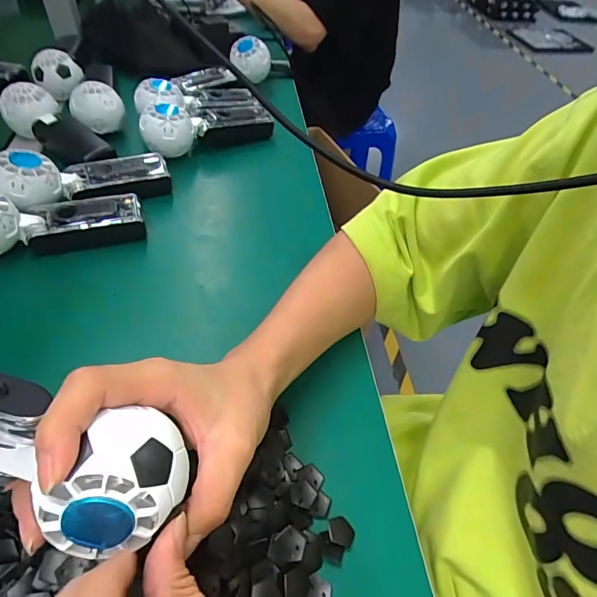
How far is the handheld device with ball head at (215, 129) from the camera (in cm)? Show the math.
Edges: (139, 127), (272, 132)
Physical size: about 17.7 cm
Apparent size = sqrt((272 - 139)^2 + (132 - 127)^2) = 133 px
Focal length: about 410 px
Distance = focal length * physical size / apparent size = 410 * 17.7 / 133 = 54.6 cm
